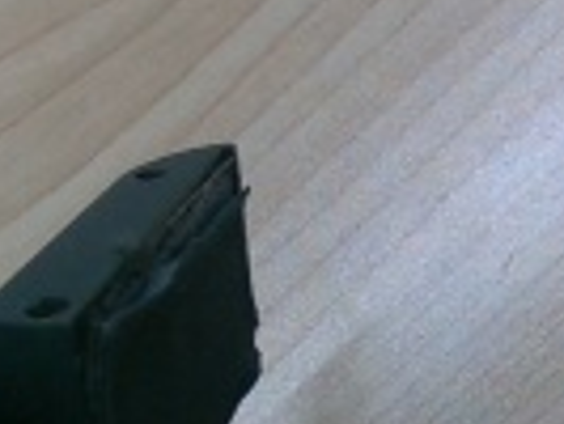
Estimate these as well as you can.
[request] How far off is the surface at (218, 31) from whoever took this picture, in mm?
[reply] roughly 162 mm
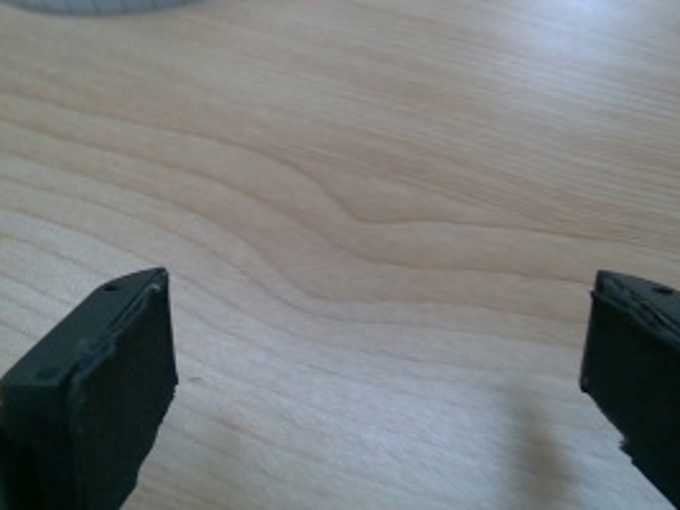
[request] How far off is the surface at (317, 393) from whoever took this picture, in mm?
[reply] roughly 120 mm
